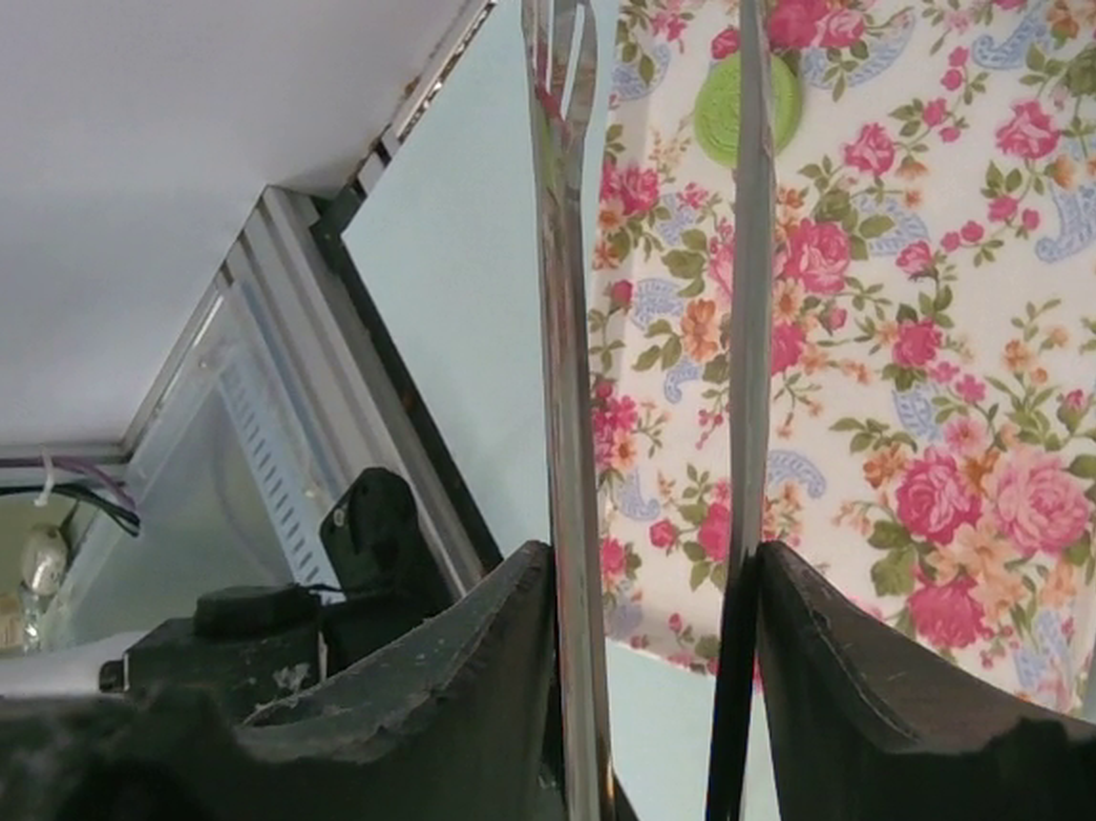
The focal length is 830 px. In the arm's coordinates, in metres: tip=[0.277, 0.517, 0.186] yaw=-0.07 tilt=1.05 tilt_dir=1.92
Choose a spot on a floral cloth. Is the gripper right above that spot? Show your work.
Floral cloth: at (978, 161)
Spot straight below the gripper: (938, 520)
Gap right in the picture ≈ 0.018 m
Gap up in the picture ≈ 0.121 m
Picture right, in the arm's axes = (cos(yaw), sin(yaw)) = (cos(-0.07), sin(-0.07)) = (0.998, -0.070)
Picture up, in the arm's axes = (-sin(yaw), cos(yaw)) = (0.070, 0.998)
Move = gap right · picture right + gap up · picture up = 0.018 · (0.998, -0.070) + 0.121 · (0.070, 0.998) = (0.026, 0.119) m
New position = tip + move = (0.277, 0.517) + (0.026, 0.119) = (0.303, 0.636) m
Distance to move = √(0.026² + 0.119²) = 0.122 m
Lined up (within 0.02 m)? 0.122 ≥ 0.02, so no
